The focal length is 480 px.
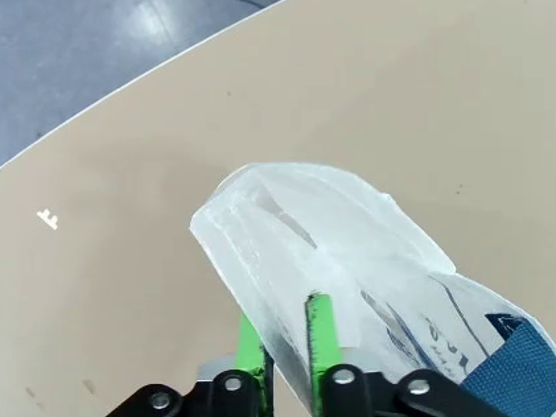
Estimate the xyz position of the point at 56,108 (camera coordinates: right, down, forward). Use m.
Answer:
(-0.594, -0.261, 1.165)

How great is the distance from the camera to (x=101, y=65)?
1173 millimetres

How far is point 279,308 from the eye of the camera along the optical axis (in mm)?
145

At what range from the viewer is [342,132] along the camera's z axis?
1.199 feet

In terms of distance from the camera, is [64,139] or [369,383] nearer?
[369,383]

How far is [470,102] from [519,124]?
5.3 cm

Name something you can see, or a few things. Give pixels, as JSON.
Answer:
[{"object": "bag", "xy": [325, 226]}]

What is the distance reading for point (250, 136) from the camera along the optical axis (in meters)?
0.360

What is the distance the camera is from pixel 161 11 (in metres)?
1.185

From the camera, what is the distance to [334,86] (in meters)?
0.363

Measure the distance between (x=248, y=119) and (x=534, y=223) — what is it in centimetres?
26.4

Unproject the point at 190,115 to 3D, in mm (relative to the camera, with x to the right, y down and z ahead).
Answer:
(-67, -71, 356)

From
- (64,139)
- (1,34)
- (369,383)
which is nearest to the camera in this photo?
(369,383)

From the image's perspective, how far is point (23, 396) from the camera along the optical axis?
1.153 feet

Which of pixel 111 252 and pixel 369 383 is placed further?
pixel 111 252

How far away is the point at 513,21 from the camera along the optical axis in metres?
0.375

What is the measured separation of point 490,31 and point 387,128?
0.449 feet

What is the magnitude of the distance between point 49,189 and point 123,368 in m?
0.154
